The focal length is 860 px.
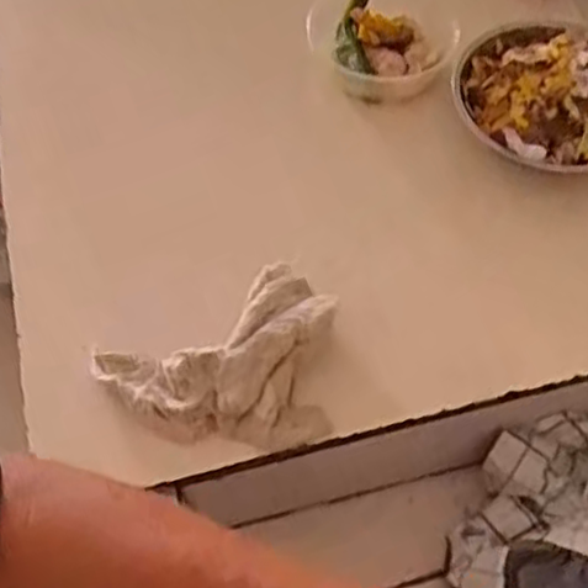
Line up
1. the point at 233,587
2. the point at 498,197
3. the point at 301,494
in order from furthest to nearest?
the point at 498,197, the point at 301,494, the point at 233,587

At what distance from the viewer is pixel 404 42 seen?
34.40 inches

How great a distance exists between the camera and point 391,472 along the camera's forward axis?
0.765 metres

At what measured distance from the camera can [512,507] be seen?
0.714m

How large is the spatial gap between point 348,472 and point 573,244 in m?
0.317

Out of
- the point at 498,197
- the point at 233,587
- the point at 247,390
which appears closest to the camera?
the point at 233,587

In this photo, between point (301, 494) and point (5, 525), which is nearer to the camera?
point (5, 525)

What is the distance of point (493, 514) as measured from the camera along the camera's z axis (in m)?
0.717

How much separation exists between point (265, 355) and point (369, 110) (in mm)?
331

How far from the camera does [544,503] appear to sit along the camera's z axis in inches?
27.90

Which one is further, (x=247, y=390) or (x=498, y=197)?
(x=498, y=197)

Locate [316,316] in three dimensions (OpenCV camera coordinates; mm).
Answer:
(17, 17, 663)

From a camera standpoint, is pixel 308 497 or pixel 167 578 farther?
pixel 308 497

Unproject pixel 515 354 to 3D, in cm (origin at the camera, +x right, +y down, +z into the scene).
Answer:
(23.2, 6.3, 88.9)

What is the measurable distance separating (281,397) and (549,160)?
0.326 m

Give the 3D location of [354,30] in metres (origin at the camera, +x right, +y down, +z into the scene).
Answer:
(0.061, -0.266, 0.864)

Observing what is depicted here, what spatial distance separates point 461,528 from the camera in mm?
717

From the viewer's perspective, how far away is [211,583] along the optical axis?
0.305m

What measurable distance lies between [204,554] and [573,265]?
2.077ft

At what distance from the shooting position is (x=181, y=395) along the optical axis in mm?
649

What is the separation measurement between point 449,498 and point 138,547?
19.18 inches

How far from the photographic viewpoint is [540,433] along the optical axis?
73.1 cm

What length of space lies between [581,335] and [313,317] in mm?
345
